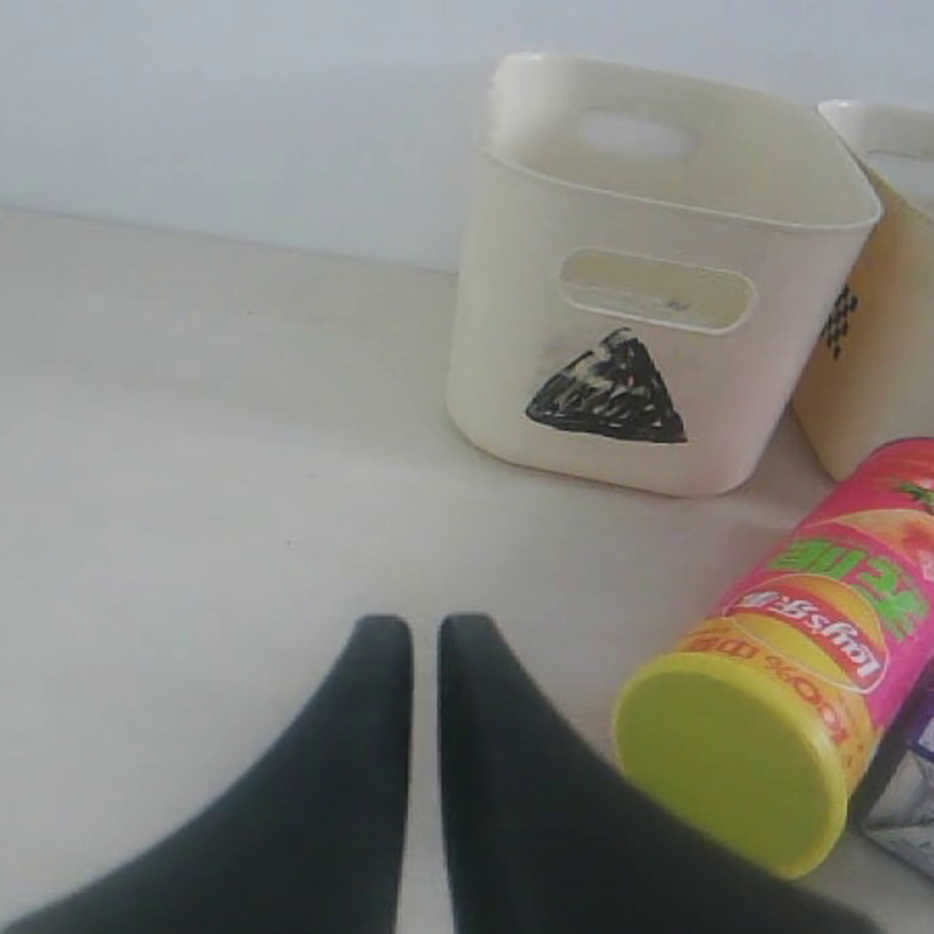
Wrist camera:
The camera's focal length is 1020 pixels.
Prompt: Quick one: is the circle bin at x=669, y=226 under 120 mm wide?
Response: no

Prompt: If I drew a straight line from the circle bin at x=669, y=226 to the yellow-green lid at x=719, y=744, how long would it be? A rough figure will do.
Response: 199 mm

